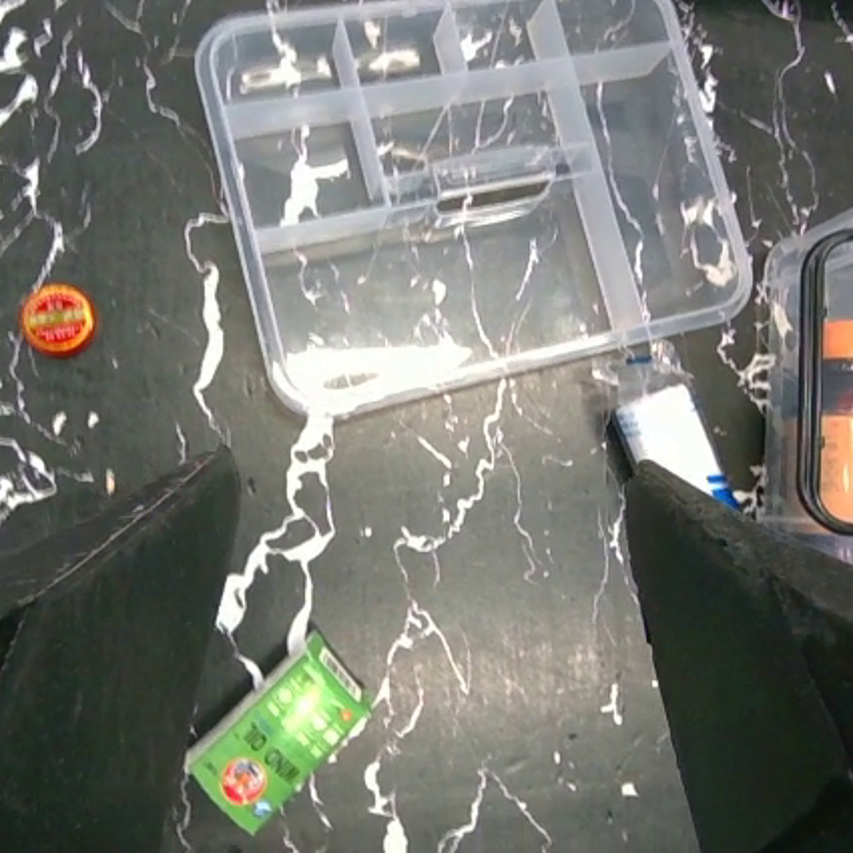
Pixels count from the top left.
1. If the camera stays put, does the green wind oil carton at (283, 731) need to go right or left to end up horizontally centred?
Right.
2. The small round orange tin at (57, 316) doesn't move. Which way, right or left, does the green wind oil carton at (283, 731) need to travel in the image to reach it?
Left.
3. Starting from the small round orange tin at (57, 316), which way in the image do you go to reach the green wind oil carton at (283, 731): up or down?
Down.
